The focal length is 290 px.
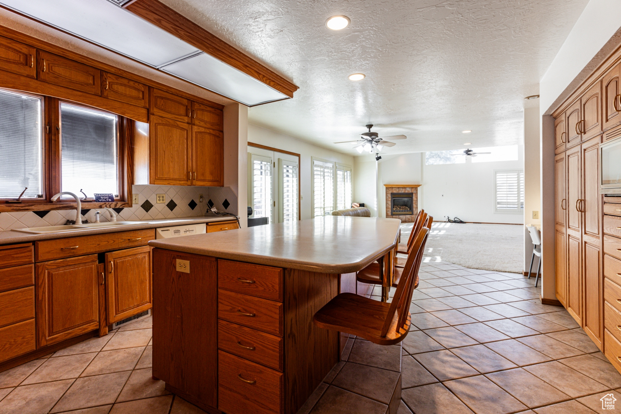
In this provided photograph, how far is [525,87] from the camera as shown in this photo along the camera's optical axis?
316 centimetres

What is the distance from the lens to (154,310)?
159cm

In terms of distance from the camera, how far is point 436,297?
309cm

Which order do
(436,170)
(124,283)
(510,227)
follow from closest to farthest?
(124,283) < (510,227) < (436,170)

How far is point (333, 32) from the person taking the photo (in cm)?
213

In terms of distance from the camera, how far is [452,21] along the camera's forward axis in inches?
78.0

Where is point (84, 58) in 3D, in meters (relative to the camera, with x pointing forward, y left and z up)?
(2.31, 1.83, 1.20)

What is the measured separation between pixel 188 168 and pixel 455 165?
9.56 m

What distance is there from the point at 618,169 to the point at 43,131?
4.07 metres

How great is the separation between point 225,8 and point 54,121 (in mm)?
1764

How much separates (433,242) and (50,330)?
6.35 metres

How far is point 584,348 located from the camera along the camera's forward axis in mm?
2021

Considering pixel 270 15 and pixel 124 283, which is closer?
pixel 270 15

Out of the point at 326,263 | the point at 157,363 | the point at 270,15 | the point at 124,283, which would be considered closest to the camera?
the point at 326,263

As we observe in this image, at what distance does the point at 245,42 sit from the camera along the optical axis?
7.38 feet

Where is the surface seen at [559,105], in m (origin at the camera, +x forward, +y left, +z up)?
(2.60, -2.27, 0.93)

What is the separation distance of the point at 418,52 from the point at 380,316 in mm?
2198

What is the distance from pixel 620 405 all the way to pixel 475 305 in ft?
4.47

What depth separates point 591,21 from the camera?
1.75 meters

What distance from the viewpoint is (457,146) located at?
23.1ft

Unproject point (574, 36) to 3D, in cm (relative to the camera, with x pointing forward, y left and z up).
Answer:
(202, -187, 120)

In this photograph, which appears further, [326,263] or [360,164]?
[360,164]

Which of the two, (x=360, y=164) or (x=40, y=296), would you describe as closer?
(x=40, y=296)
